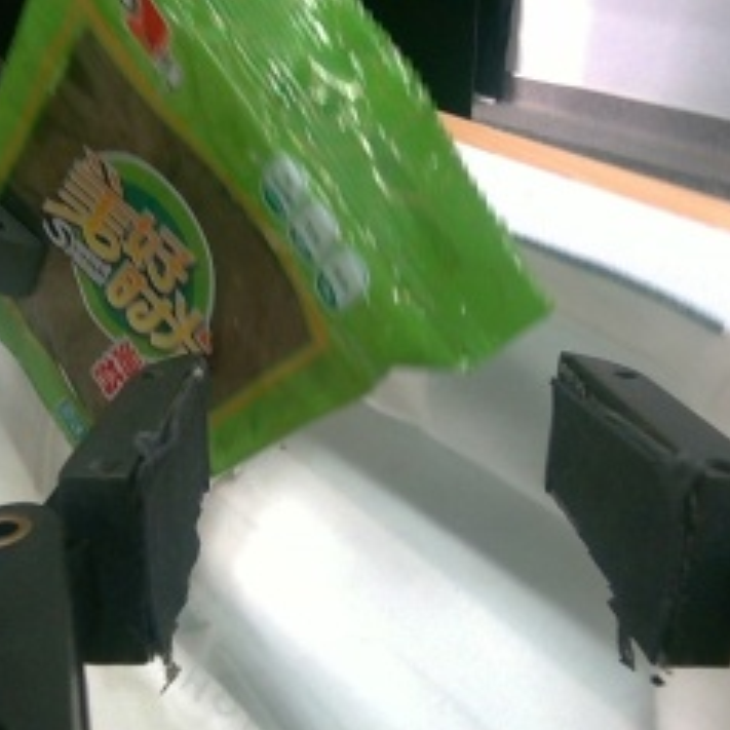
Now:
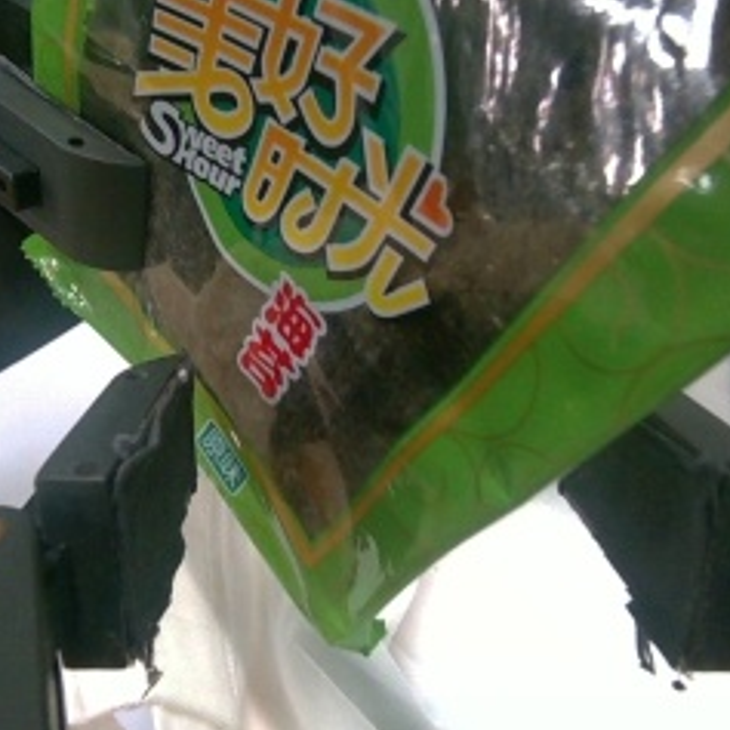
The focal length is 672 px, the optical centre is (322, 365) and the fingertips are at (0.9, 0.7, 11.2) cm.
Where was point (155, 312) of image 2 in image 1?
[36, 326]
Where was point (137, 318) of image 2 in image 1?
[20, 325]
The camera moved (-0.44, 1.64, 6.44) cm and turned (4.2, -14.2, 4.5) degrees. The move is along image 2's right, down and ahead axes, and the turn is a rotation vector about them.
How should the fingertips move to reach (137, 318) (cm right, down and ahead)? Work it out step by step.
In image 1: (20, 325)
Lens distortion: small
Without the rotation = (20, 325) rotated by (-4.2, 14.2, -4.5) degrees = (203, 391)
Parallax in y = 391 - 318 = 73 px
Pixels from centre = 391 - 365 = 26 px
Depth = (focal length * move down - pixels from centre * move ahead) / parallax = (672 * 1.64 - 26 * 6.44) / 73 = (1102.08 - 167.44) / 73 = 934.64 / 73 = 12.8 cm
Right of the camera = (x - centre x) * depth / focal length = (137 - 322) * 12.8 / 672 = -3.5 cm
Down from the camera = (y - centre y) * depth / focal length = (318 - 365) * 12.8 / 672 = -0.9 cm
Offset = (right, down, depth) - fingertips = (-3.5, -0.9, 12.8) - (0.9, 0.7, 11.2) = (-4.4, -1.6, 1.6) cm
Between the fingers? no
